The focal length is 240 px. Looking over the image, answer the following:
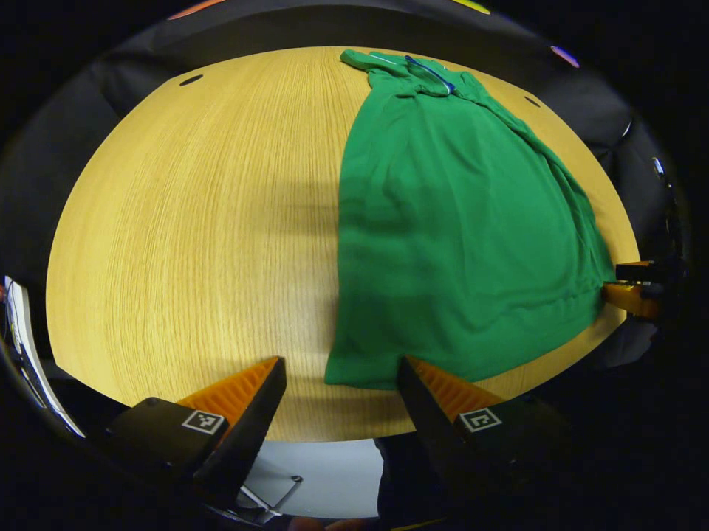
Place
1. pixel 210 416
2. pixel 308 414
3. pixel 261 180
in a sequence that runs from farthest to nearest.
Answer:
pixel 261 180
pixel 308 414
pixel 210 416

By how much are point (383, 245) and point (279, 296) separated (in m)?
0.08

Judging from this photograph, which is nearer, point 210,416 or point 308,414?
point 210,416

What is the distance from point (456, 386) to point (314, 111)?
287 millimetres

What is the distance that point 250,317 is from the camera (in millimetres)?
143

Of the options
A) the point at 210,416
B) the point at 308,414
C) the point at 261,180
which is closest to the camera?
the point at 210,416

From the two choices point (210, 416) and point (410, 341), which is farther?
point (410, 341)

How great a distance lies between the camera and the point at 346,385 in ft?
0.45

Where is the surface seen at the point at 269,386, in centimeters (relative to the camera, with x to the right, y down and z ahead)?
(-4.6, 7.6, 10.8)

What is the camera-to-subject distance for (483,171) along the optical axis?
18.5 centimetres

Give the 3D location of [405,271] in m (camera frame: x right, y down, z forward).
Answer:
(0.035, 0.004, 0.159)

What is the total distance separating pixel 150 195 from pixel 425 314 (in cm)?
26.9

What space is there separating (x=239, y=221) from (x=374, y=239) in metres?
0.10

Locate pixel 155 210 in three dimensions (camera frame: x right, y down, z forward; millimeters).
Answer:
(-178, -57, 151)

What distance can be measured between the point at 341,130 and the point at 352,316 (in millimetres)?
188

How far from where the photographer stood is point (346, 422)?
13.2cm

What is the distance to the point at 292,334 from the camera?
5.66 inches

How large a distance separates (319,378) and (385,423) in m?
0.07

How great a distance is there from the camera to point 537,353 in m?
0.15

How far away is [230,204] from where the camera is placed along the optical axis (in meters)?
0.16

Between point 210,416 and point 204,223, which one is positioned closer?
point 210,416

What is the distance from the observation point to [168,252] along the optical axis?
144mm

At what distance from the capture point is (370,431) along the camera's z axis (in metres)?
0.13
